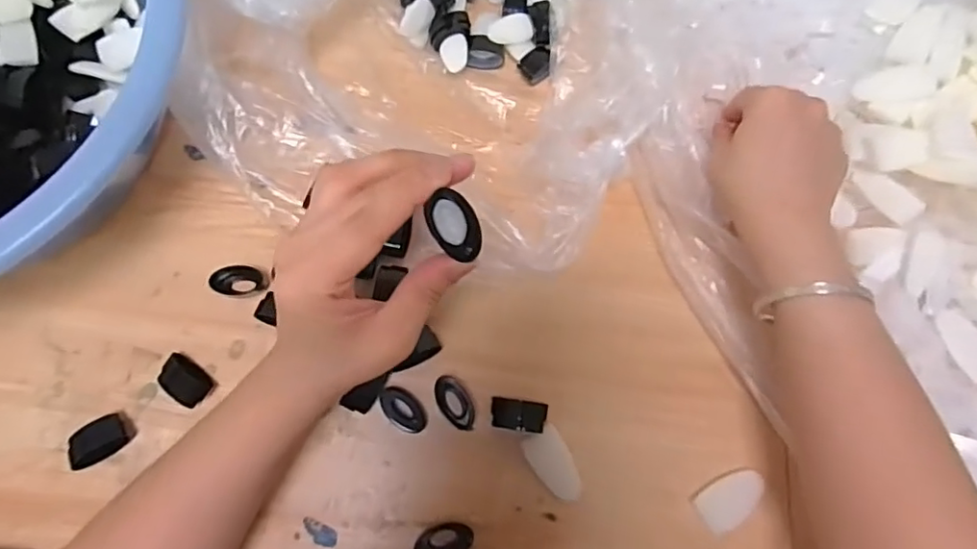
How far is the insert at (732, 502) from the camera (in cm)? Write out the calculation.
Edges: (702, 520), (762, 477)
True size ≈ 4.5 cm
Apparent size = √((762 − 702)² + (520 − 477)²) = 74 px
Focal length ≈ 590 px
Distance from the camera = focal length × true size ÷ apparent size = 590 × 4.5 ÷ 74 = 35.9 cm
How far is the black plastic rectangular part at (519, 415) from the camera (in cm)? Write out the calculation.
Edges: (490, 411), (547, 419)
True size ≈ 3.6 cm
Apparent size = √((547 − 490)² + (419 − 411)²) = 58 px
Distance from the camera = focal length × true size ÷ apparent size = 590 × 3.6 ÷ 58 = 36.6 cm
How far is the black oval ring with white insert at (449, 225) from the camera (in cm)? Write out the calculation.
Edges: (432, 194), (478, 256)
True size ≈ 3.3 cm
Apparent size = √((478 − 432)² + (256 − 194)²) = 77 px
Distance from the camera = focal length × true size ÷ apparent size = 590 × 3.3 ÷ 77 = 25.3 cm
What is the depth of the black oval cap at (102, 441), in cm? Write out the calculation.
Edges: (67, 457), (134, 423)
True size ≈ 4.5 cm
Apparent size = √((134 − 67)² + (457 − 423)²) = 75 px
Distance from the camera = focal length × true size ÷ apparent size = 590 × 4.5 ÷ 75 = 35.4 cm
